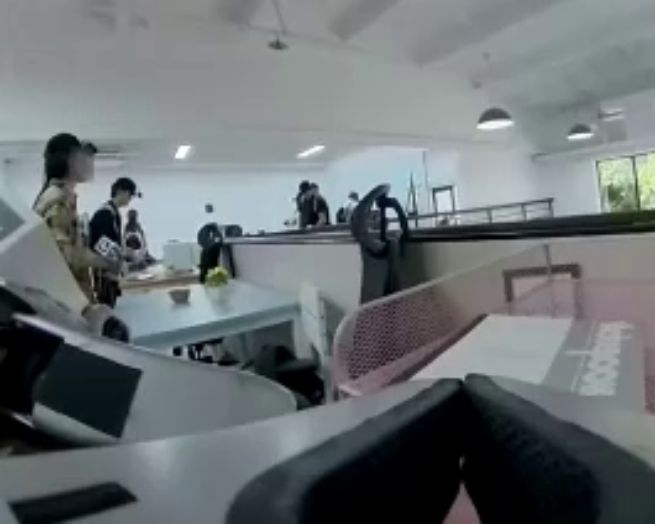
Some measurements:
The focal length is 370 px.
**Find the distance between point (334, 28) and the camera. No need to be exact.**
I'd estimate 4.5 m.

**how far away is point (406, 191) from the camera in this shot
No need to be exact.**
I'd estimate 5.4 m.

**Say the depth of point (641, 117). No need to be exact.**
Point (641, 117) sits about 3.9 m away.

**Need depth of point (537, 154) from the camera. No need to be exact.**
4.9 m or so.

**Distance of point (599, 90) from the lens? No need to be exact.**
It's about 4.3 m away.

